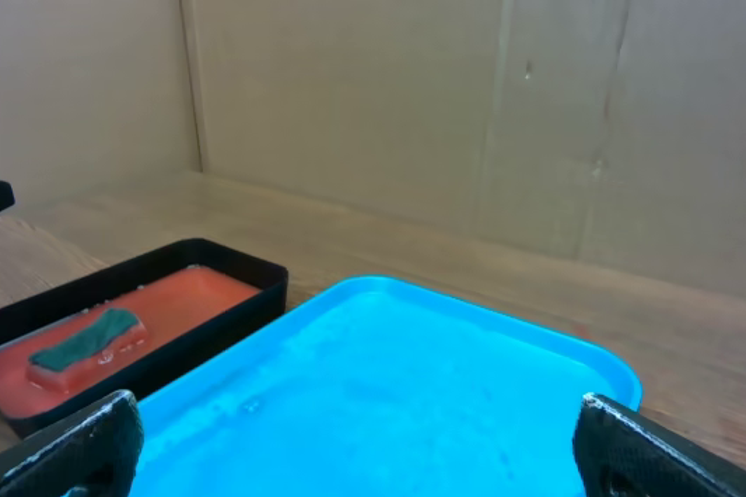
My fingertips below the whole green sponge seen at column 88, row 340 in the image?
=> Yes.
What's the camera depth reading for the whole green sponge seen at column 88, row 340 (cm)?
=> Around 40.4 centimetres.
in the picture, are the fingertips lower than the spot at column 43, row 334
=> Yes.
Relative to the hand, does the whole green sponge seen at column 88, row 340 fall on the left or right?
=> Left.
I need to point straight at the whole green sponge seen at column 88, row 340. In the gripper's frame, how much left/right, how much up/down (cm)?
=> Left by 24.1 centimetres, down by 17.0 centimetres.
